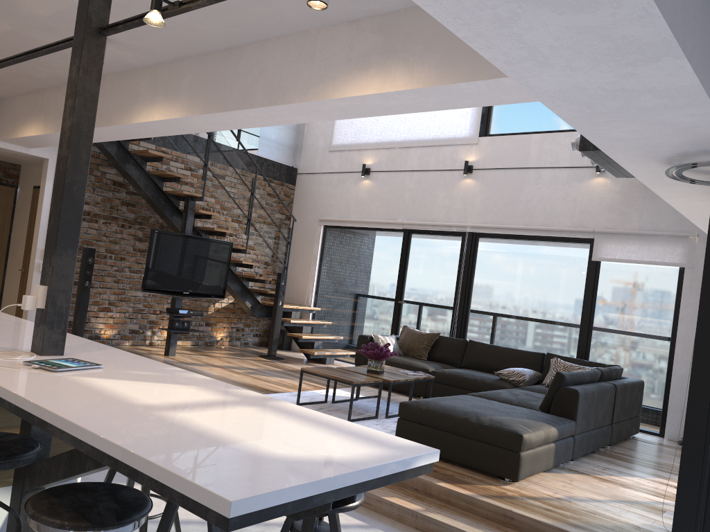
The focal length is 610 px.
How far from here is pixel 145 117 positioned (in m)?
4.78

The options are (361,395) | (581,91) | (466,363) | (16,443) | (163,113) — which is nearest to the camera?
(16,443)

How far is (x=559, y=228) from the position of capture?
7.22m

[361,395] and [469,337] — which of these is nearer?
[361,395]

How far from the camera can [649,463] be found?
16.9ft

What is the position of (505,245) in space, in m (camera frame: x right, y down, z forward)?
(1.91, -0.38, 7.77)

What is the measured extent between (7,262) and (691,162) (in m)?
8.37

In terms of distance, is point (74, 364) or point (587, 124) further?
point (587, 124)

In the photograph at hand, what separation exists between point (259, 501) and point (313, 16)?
2.96 metres

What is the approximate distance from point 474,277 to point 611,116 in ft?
17.7

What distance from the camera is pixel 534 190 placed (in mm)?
7507

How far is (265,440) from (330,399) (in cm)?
447

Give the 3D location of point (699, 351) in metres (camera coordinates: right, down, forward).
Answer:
(1.73, 0.38, 3.09)

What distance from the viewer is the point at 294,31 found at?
12.3 ft

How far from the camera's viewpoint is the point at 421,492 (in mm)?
3917

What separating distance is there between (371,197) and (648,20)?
7.35m

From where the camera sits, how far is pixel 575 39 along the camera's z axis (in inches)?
77.9

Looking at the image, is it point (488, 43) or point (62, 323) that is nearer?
point (488, 43)

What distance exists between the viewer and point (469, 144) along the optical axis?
26.7ft

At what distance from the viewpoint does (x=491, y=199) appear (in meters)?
7.86

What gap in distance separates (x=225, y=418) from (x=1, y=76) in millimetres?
5251

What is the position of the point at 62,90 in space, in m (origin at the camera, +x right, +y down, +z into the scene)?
(-2.71, -1.72, 5.71)

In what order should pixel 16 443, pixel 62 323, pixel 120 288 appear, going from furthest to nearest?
pixel 120 288 > pixel 62 323 > pixel 16 443
